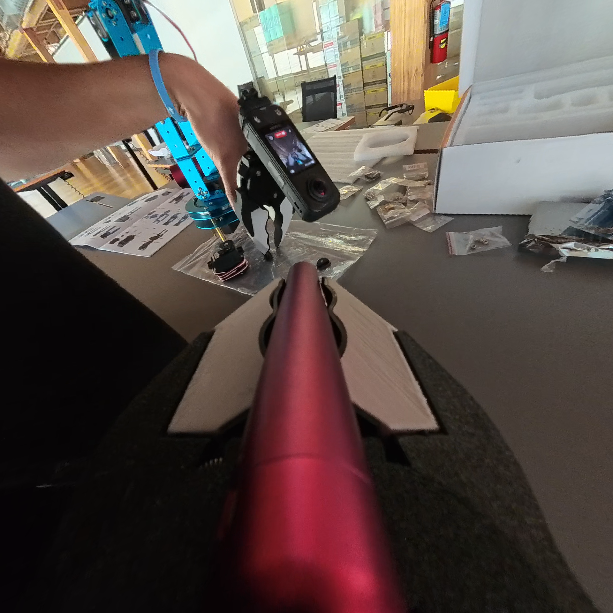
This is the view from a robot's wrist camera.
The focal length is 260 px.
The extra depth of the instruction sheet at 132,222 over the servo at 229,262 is 0.30 meters.
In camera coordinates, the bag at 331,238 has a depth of 0.39 meters.
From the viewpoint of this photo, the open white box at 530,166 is 0.28 meters away.
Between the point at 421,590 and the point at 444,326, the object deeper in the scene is the point at 444,326.
